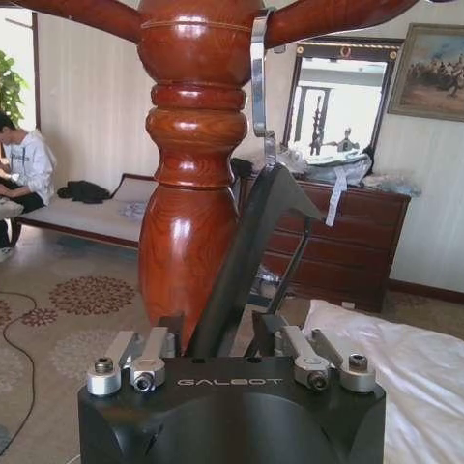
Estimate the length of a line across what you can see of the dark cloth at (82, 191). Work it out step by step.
Actual span ≈ 45.5 cm
Endpoints: (64, 187), (109, 197)
Span in the image = sqrt((109 - 64)^2 + (197 - 187)^2) = 46 px
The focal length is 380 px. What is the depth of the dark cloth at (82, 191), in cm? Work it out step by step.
Depth = focal length * actual span / span in the image = 380 * 45.5 / 46 = 375.9 cm
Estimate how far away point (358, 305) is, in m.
2.923
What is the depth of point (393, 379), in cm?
111.4
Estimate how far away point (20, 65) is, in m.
3.768
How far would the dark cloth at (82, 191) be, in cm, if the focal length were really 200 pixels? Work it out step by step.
Depth = focal length * actual span / span in the image = 200 * 45.5 / 46 = 197.8 cm
